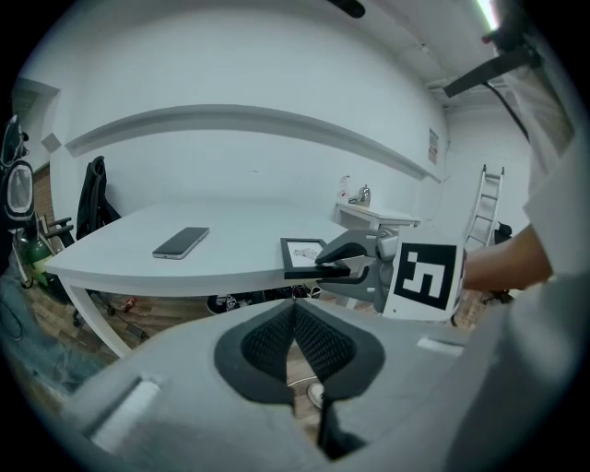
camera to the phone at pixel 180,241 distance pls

272 millimetres.

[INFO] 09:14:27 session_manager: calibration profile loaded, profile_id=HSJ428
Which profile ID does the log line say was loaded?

The log line says profile ID HSJ428 was loaded.

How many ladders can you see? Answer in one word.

One

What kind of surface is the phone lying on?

It is lying on a plain white table.

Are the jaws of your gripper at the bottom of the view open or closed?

Slightly open, tips together

